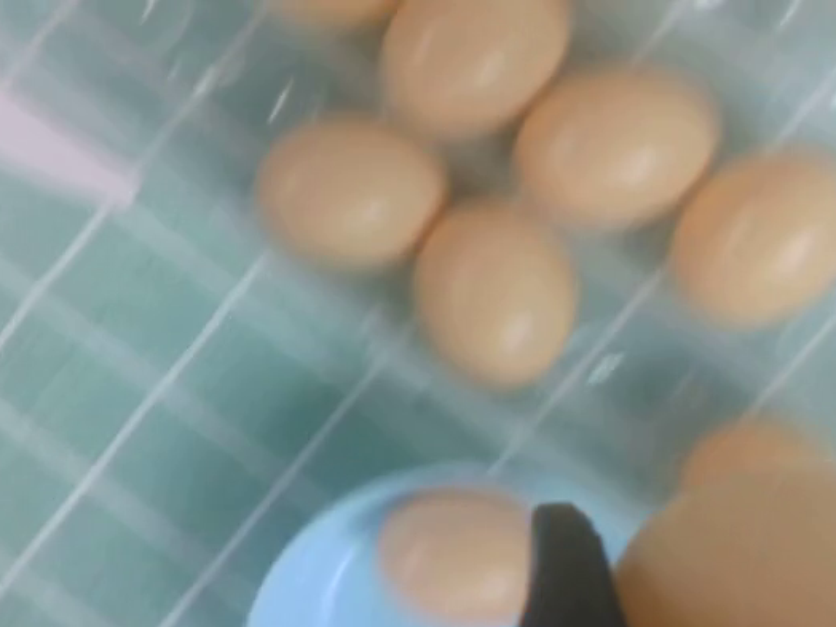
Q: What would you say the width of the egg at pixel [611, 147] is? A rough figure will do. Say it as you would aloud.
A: five centimetres
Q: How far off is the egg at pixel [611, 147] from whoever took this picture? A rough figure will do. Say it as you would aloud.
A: twenty-five centimetres
